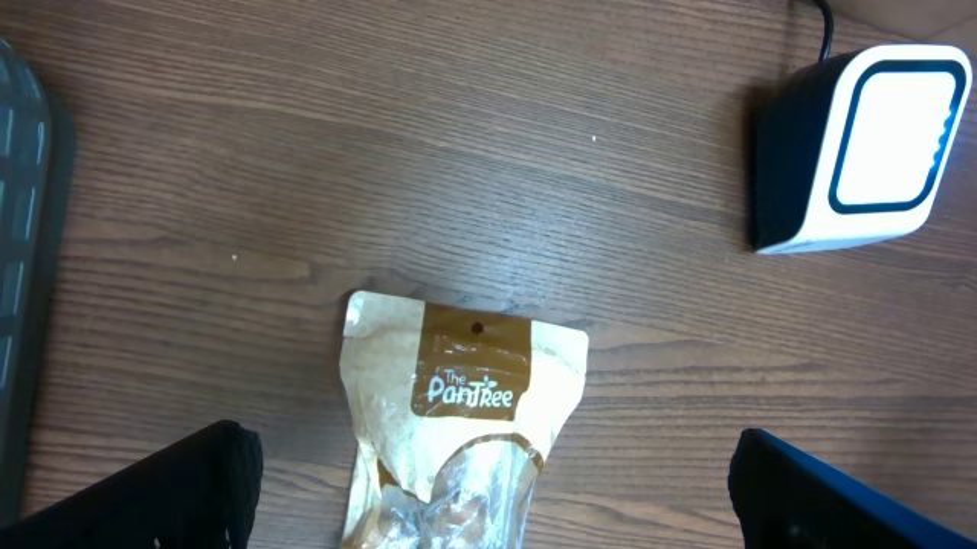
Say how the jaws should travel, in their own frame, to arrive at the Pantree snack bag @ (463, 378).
1.5 cm to the left, 10.7 cm down, 15.9 cm forward

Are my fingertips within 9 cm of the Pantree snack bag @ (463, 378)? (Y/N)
N

